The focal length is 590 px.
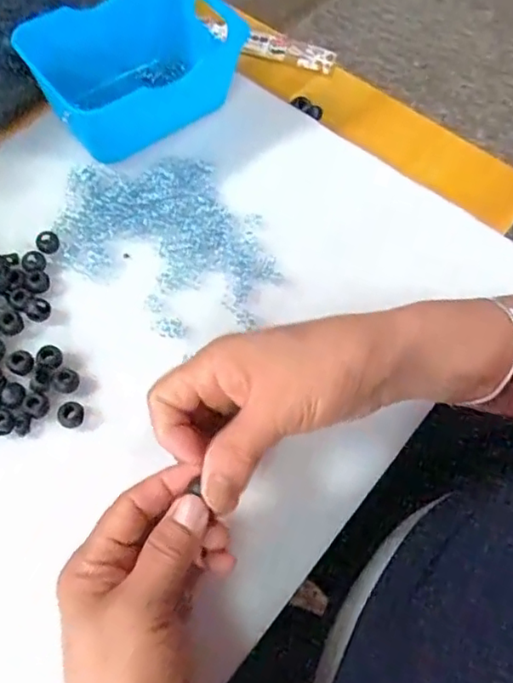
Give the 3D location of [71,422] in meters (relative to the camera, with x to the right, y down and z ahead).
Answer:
(-0.111, 0.048, 0.349)

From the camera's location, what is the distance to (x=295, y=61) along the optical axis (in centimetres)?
51.8

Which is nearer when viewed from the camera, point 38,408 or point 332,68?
point 38,408

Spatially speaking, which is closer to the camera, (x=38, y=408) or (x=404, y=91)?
(x=38, y=408)

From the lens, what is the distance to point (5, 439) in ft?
1.139

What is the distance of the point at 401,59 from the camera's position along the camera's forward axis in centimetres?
123.1

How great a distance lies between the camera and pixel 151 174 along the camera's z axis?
434mm

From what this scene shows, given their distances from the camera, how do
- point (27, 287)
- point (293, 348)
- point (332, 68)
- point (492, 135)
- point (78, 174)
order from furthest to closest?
point (492, 135)
point (332, 68)
point (78, 174)
point (27, 287)
point (293, 348)

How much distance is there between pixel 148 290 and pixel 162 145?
134 mm

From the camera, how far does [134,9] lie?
449 millimetres

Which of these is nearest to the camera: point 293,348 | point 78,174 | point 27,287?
point 293,348

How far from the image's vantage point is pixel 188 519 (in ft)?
0.898

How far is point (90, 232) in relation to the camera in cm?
41.1

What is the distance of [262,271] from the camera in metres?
0.410

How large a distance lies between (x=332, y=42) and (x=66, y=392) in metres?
1.183

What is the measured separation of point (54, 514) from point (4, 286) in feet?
0.498

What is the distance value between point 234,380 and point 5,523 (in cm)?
16.7

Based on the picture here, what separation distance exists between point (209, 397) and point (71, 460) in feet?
0.383

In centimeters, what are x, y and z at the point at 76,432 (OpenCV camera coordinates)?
(-11.0, 5.5, 35.6)

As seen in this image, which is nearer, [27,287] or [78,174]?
[27,287]

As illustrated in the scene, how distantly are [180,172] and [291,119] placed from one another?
11.0 centimetres

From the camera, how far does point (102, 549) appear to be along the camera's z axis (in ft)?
0.886

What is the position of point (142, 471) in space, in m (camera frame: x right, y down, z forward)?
(-0.069, 0.078, 0.355)
